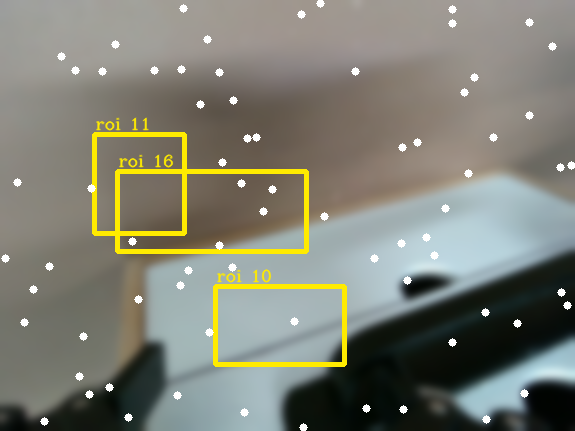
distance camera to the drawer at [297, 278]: 24.1 centimetres
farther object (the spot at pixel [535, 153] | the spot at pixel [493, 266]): the spot at pixel [535, 153]
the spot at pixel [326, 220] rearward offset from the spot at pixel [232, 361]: 10.6 centimetres
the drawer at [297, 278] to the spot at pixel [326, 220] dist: 7.1 centimetres
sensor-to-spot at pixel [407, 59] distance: 25.9 centimetres
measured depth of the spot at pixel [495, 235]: 26.7 centimetres
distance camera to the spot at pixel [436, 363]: 14.0 centimetres
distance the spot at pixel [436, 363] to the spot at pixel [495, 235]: 16.7 centimetres
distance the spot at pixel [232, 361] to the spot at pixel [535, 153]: 37.1 centimetres
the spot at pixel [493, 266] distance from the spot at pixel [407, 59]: 16.2 centimetres
